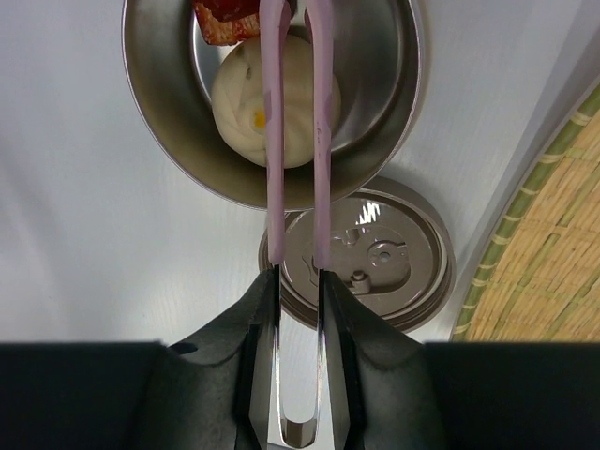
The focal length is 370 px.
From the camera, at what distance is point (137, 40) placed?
0.137 metres

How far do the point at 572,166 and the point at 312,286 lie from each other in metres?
0.156

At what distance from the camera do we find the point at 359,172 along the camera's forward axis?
0.550 feet

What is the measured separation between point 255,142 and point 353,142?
0.189 feet

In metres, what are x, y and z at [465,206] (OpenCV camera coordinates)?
(0.088, -0.012, 0.199)

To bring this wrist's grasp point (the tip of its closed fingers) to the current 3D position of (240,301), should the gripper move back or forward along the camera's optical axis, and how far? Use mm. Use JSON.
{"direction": "back", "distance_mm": 42}

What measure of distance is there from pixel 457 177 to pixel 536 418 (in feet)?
0.582

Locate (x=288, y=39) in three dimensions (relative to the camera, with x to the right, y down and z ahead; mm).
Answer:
(-7, -81, 156)

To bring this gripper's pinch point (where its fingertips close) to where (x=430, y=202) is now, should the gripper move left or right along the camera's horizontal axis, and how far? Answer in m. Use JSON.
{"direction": "right", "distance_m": 0.072}

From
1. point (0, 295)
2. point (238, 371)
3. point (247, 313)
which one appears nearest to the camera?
point (238, 371)

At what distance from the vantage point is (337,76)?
17.4 cm

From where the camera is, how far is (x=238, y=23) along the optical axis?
149mm

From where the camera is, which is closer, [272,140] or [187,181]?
[272,140]

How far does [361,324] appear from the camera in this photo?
89 mm

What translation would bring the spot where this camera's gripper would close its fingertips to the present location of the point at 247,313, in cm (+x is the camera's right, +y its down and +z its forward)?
(-1.3, 0.3, -5.3)

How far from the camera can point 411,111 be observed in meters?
0.151

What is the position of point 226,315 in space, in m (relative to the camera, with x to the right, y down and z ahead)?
(-0.020, 0.023, 0.096)

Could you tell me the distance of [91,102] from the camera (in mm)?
207

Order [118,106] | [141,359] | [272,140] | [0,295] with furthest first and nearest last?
[0,295]
[118,106]
[272,140]
[141,359]

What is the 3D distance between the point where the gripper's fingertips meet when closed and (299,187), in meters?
0.047

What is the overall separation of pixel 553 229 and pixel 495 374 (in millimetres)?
194

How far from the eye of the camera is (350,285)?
0.241 m

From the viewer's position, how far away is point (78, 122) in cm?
21.6

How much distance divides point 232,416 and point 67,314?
0.342 meters

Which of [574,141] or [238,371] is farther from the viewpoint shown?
[574,141]

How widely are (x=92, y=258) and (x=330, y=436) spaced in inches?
10.92

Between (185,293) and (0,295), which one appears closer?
(185,293)
